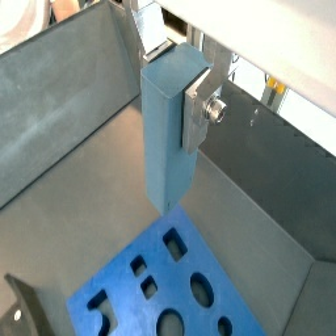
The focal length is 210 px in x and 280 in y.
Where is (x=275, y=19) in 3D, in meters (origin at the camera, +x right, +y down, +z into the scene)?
(0.034, -0.034, 0.062)

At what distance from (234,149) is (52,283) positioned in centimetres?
41.8

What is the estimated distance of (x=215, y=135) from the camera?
46.9cm

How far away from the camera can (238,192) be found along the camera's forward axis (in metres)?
0.467

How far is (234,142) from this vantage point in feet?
1.441

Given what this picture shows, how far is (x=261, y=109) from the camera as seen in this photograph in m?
0.375

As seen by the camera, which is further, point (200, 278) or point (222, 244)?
point (222, 244)

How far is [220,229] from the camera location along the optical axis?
428 mm

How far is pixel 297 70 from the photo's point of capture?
0.206ft

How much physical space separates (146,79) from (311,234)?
41.5 centimetres

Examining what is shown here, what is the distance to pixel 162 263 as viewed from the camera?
34.9 centimetres

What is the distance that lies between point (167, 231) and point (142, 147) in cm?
20.4

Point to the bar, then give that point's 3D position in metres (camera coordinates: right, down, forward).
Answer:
[164, 132], at (0.000, -0.017, 0.127)

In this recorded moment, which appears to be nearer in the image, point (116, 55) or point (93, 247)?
point (93, 247)

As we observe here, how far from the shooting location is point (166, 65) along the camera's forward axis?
4.89 inches

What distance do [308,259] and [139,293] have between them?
0.330 metres

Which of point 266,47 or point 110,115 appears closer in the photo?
point 266,47

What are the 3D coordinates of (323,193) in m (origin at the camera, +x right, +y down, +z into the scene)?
(0.270, 0.033, 0.344)
